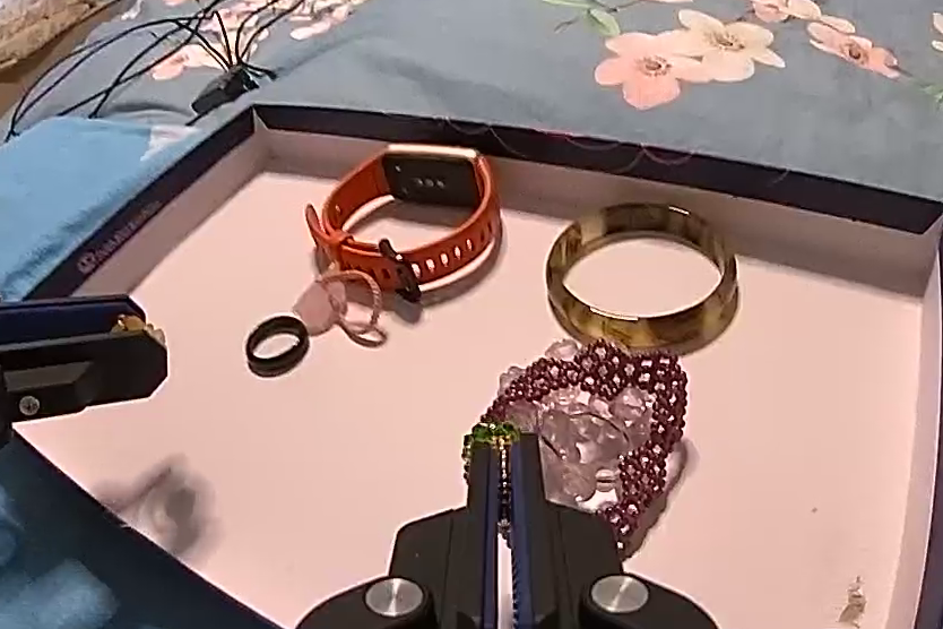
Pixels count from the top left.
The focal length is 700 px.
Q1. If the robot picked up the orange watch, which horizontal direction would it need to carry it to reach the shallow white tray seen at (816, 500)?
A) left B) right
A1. B

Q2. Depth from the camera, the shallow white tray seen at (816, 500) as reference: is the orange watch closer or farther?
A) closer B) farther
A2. B

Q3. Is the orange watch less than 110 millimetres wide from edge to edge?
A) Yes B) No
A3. A

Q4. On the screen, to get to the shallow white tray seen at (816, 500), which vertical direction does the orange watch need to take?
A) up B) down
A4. B

